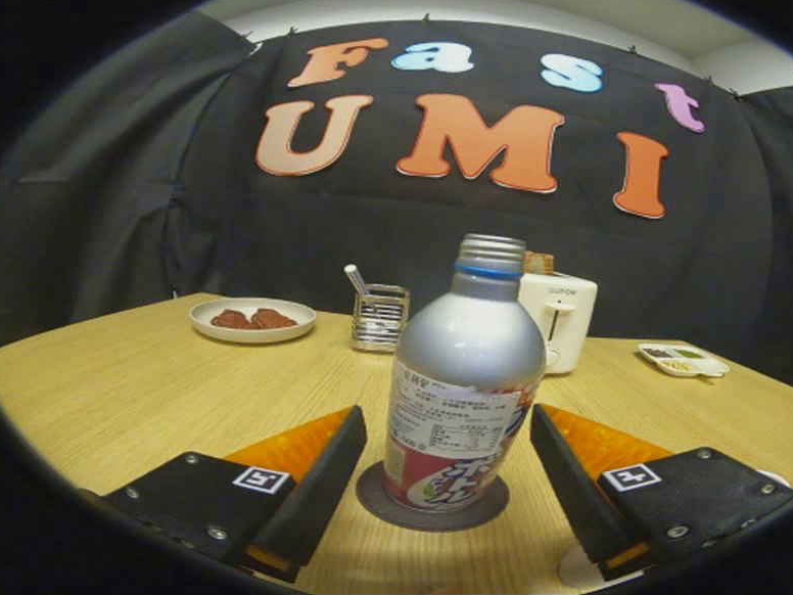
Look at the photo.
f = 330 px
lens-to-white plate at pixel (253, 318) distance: 19 inches.
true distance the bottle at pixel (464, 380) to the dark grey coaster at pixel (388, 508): 5 inches.
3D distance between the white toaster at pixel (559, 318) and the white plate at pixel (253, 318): 18 inches.
